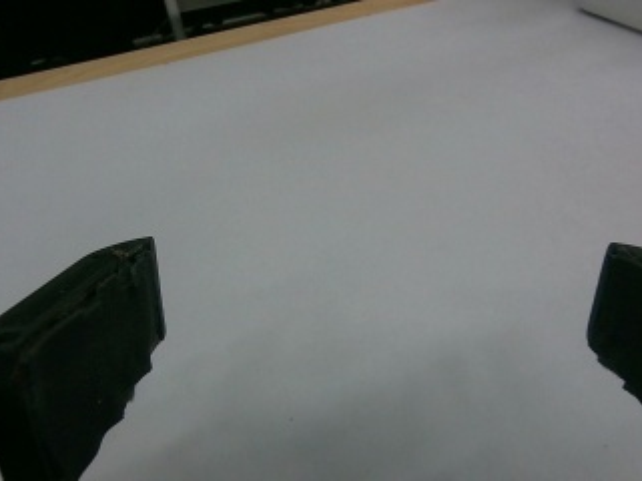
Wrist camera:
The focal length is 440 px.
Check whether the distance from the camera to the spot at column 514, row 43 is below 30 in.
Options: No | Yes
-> Yes
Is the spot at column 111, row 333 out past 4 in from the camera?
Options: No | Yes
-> No
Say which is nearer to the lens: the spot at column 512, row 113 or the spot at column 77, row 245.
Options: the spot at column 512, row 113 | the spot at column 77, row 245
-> the spot at column 77, row 245
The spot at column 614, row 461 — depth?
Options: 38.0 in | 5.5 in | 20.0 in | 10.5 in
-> 5.5 in
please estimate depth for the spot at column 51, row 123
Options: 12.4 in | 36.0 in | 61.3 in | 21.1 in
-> 12.4 in
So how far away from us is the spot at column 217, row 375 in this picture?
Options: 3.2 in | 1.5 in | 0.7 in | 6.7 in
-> 6.7 in
